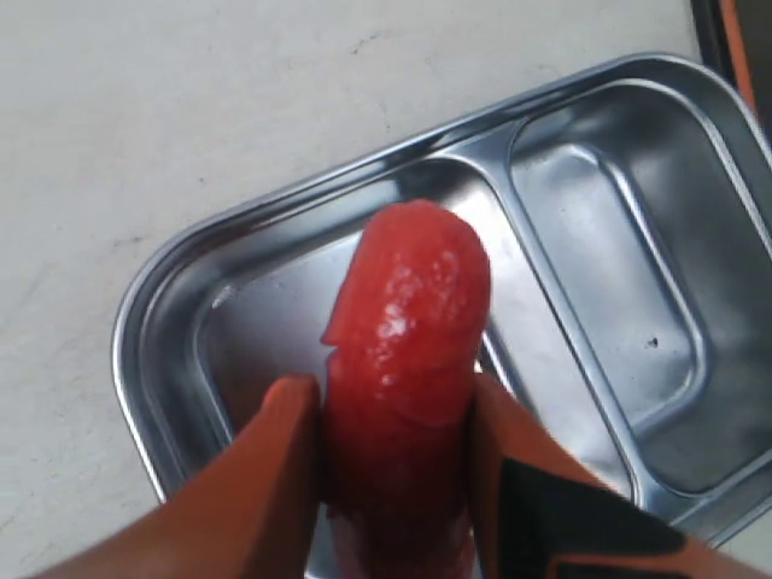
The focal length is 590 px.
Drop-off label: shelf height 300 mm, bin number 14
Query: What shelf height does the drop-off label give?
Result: 300 mm
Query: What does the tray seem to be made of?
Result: The tray seems to be made of shiny metal.
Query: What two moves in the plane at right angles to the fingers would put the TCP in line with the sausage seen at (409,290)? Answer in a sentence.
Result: Go 0.2 cm right and 3.5 cm up.
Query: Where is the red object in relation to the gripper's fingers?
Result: Between the gripper's fingers
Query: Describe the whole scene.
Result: A gripper holds a glossy red, rounded, sausage-like object above a silvery metal tray with divided compartments. The tray rests on a pale surface with a few faint marks. Part of a dark item with an orange edge shows in the top right corner.
